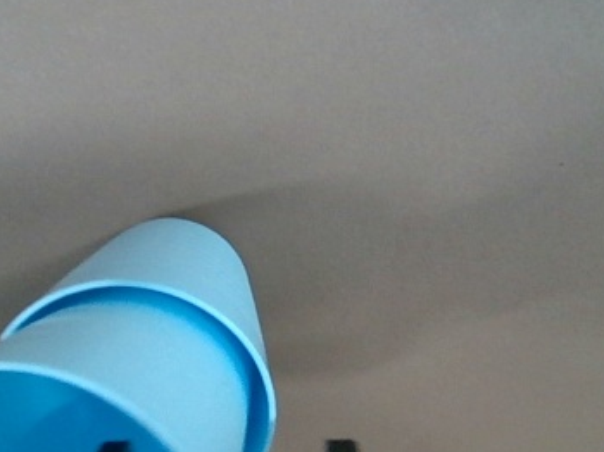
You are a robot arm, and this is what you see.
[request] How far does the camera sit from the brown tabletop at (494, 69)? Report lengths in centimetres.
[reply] About 22.5 cm
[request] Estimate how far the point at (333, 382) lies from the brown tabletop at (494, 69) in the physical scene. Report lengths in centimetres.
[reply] About 12.9 cm
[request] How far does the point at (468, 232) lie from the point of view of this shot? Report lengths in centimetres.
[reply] About 24.3 cm
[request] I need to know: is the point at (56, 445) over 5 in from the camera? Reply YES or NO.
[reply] YES
